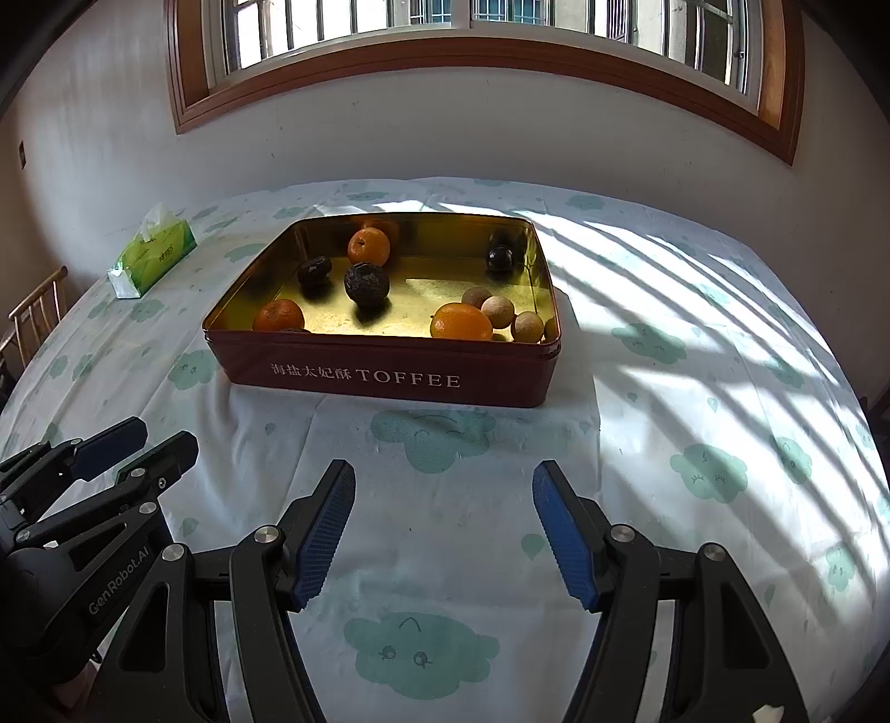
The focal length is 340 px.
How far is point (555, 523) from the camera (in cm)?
9.0
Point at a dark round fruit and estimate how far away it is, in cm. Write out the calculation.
Location: (366, 282)
Endpoints: (344, 284), (389, 284)
Size in pixels = 389 − 344 = 45 px
True size ≈ 3.7 cm
Distance = focal length × true size ÷ size in pixels = 340 × 3.7 ÷ 45 = 28.0 cm
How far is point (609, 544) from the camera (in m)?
0.07
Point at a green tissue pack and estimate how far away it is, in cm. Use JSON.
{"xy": [165, 237], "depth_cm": 34.6}
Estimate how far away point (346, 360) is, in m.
0.19
